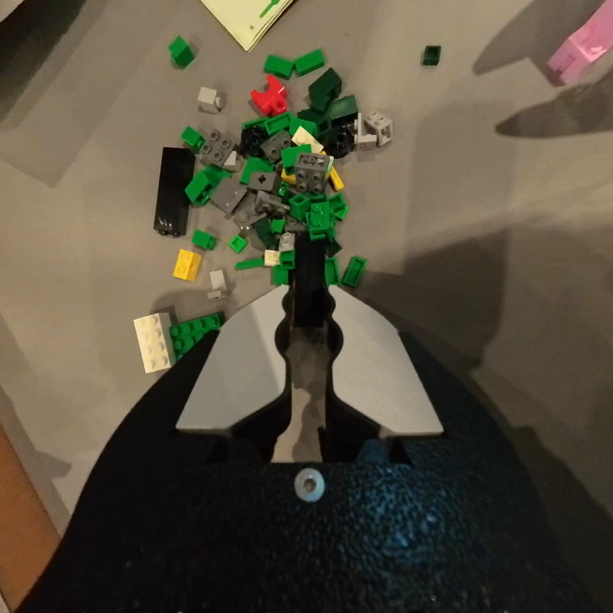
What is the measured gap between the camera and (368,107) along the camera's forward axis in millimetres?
145

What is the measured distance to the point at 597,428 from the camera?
131 millimetres

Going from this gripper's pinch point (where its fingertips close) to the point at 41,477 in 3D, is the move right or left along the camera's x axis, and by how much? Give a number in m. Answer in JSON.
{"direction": "left", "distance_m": 0.172}

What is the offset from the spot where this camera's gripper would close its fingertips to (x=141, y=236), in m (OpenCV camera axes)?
(-0.103, -0.034, 0.016)

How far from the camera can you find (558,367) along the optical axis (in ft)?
0.438

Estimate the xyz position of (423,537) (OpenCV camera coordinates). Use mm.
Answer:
(20, 39, 43)

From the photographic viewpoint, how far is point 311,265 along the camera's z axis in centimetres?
13.7

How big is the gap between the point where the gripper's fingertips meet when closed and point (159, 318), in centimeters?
8.7

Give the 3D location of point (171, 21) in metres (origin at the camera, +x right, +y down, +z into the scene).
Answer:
(-0.083, -0.175, 0.158)

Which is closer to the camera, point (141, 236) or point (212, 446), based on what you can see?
point (212, 446)

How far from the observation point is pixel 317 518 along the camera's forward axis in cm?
4.5

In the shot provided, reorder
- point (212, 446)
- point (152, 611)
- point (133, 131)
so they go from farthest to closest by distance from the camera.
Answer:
point (133, 131) → point (212, 446) → point (152, 611)

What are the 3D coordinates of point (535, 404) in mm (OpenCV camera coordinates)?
(120, 51, 135)

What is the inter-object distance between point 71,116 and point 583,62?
11.26 inches

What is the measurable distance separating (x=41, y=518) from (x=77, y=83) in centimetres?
27.8

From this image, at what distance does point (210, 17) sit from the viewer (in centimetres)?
15.5

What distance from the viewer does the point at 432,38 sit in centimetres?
14.0

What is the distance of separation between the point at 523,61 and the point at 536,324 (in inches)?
5.45

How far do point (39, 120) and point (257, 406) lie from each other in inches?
9.46

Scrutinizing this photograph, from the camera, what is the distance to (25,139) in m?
0.169

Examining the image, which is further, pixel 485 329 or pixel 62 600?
pixel 485 329

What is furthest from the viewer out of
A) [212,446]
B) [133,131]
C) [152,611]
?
[133,131]

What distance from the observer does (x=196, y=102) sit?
156mm

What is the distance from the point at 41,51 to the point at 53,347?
0.634ft

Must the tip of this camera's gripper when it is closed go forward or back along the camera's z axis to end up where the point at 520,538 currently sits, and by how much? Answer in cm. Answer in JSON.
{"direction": "back", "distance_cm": 9.8}

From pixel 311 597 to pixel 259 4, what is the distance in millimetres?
244

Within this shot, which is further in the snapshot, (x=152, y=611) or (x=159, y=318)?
(x=159, y=318)
